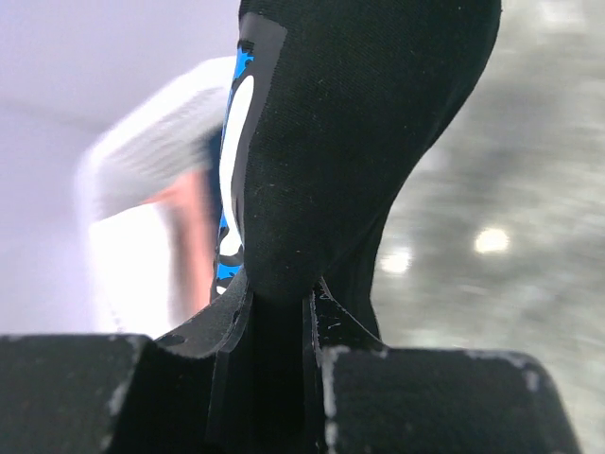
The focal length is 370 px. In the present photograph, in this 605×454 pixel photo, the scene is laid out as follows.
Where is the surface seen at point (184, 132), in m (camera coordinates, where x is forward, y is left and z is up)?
(0.379, 0.119, 0.099)

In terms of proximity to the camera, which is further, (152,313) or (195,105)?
(152,313)

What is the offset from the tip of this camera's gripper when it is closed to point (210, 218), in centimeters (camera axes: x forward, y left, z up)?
(24.2, 9.0, 2.9)

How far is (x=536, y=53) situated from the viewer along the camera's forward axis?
296 mm

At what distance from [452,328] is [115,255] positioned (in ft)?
1.12

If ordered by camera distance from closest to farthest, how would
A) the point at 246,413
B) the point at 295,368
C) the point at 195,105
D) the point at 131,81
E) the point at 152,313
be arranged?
1. the point at 246,413
2. the point at 295,368
3. the point at 195,105
4. the point at 152,313
5. the point at 131,81

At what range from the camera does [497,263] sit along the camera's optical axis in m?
0.31

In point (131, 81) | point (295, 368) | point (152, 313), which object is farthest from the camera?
point (131, 81)

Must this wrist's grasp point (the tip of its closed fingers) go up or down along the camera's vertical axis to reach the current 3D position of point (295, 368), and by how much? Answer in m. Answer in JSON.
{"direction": "down", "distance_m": 0.022}

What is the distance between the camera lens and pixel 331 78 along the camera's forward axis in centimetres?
9.3

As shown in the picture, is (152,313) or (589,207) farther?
(152,313)

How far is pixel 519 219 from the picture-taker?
299mm

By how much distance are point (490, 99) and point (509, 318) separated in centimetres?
18.4

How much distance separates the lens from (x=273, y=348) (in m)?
0.11

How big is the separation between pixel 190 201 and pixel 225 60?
15.2 centimetres

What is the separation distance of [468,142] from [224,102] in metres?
0.22

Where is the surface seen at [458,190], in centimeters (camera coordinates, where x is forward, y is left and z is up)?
(32.3, -13.7, 3.4)

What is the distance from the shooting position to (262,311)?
108 millimetres

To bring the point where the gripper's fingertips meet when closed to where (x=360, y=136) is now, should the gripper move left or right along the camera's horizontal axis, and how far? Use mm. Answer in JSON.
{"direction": "right", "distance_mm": 22}

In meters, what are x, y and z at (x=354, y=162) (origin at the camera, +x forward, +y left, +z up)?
(0.102, -0.015, 0.018)

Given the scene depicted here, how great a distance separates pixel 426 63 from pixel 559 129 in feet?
0.84

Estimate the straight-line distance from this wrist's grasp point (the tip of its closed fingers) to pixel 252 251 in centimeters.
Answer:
4.9

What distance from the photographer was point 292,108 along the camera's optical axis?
94 mm

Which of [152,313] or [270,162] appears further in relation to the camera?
[152,313]

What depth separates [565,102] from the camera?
11.23 inches

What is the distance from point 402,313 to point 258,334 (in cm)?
26.6

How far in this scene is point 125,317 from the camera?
0.40 m
